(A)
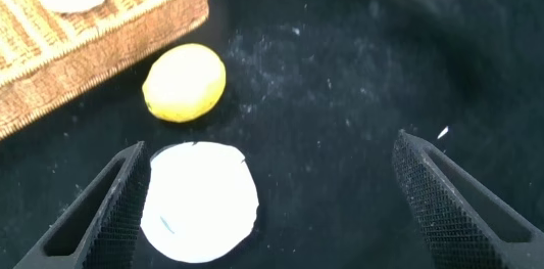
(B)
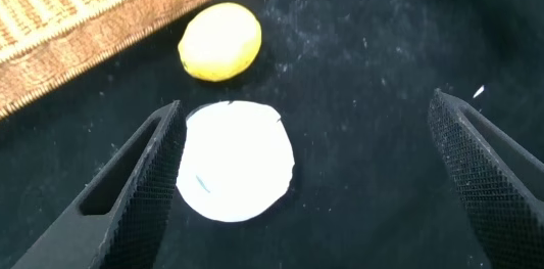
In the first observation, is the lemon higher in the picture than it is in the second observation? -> no
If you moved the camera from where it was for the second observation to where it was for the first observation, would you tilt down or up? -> up
